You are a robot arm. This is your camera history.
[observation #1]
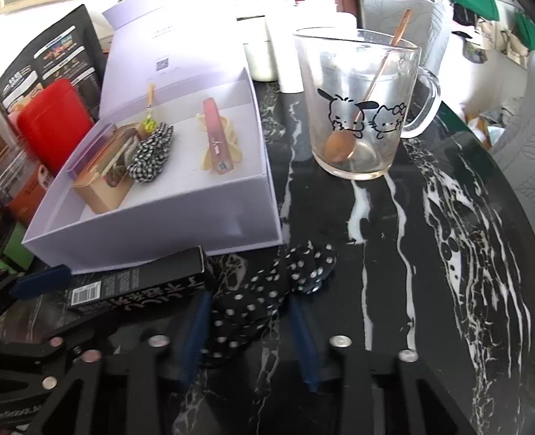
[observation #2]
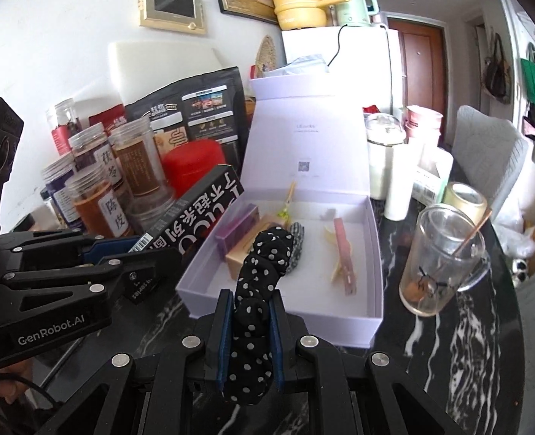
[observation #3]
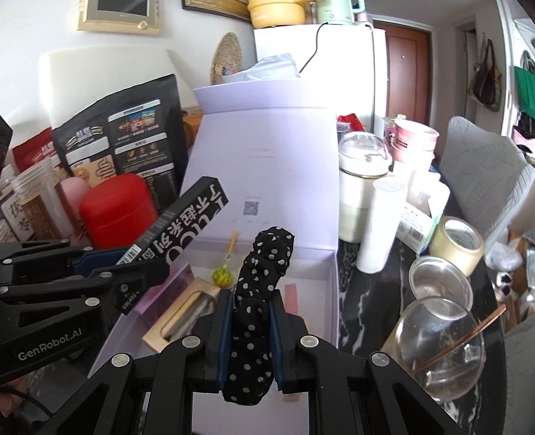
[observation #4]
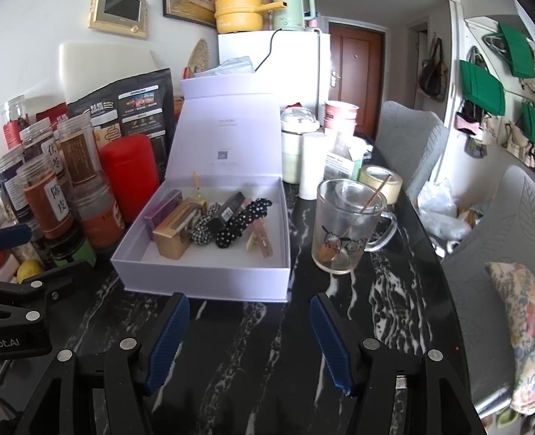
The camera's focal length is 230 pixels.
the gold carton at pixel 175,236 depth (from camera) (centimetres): 30
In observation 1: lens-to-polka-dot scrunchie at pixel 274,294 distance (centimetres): 12
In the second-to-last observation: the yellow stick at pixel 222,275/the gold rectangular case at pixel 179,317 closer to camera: gold rectangular case
